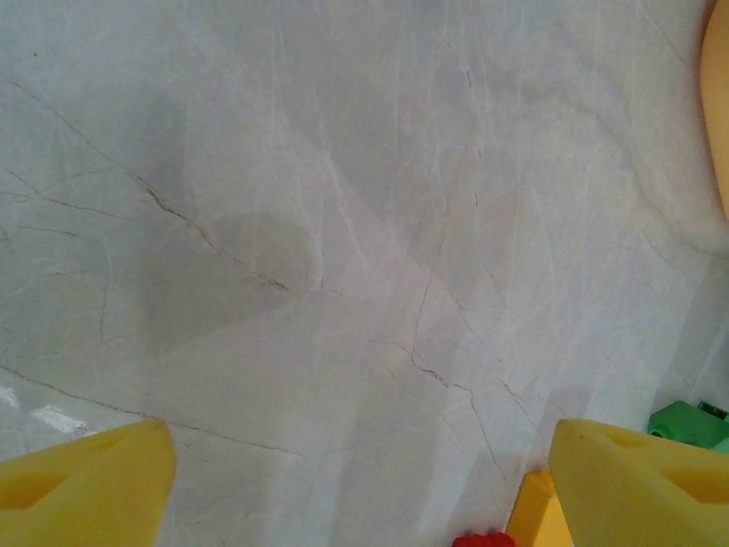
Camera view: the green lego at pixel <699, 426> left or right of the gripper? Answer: right
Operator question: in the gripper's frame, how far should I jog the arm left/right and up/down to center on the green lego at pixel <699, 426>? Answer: right: 186mm; down: 108mm
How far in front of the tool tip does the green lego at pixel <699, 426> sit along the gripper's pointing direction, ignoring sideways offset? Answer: about 112mm
